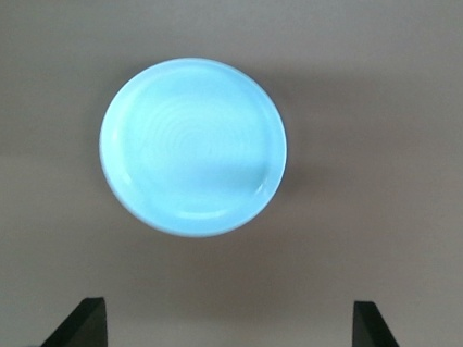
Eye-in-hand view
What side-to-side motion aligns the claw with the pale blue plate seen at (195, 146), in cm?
left by 5.5 centimeters

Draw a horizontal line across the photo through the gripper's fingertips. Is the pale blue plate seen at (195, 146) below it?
nope

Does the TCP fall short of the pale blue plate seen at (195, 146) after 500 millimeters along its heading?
nope

